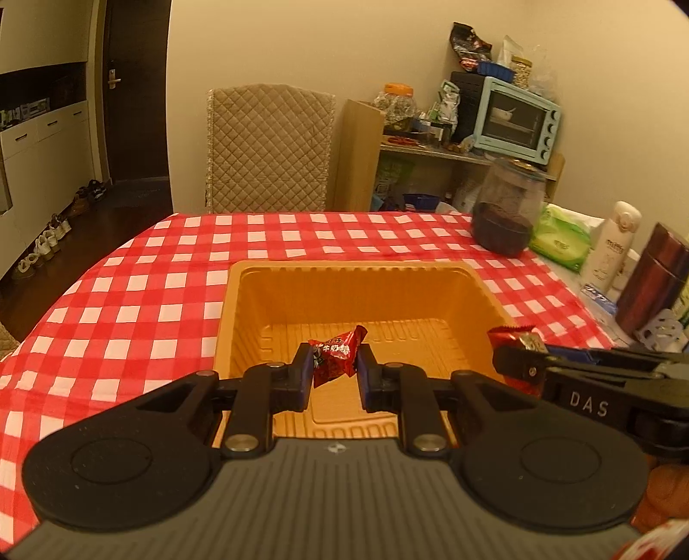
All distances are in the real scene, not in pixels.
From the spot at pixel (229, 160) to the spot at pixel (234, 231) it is 62.5 centimetres.
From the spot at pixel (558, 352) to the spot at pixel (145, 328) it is 38.0 centimetres.
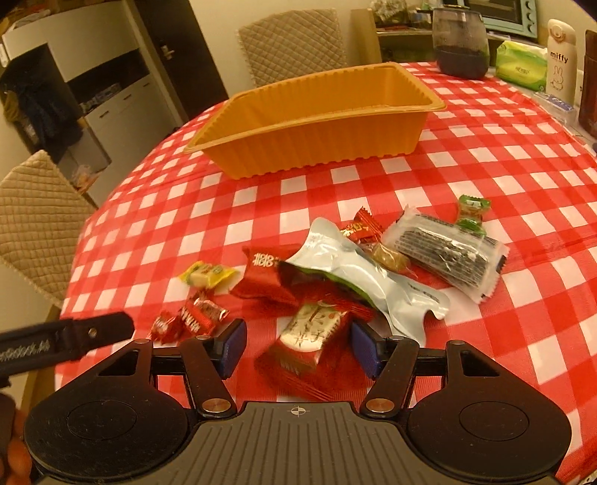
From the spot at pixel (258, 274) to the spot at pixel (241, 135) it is 14.5 centimetres.
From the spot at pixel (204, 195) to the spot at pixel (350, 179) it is 17.8 centimetres.
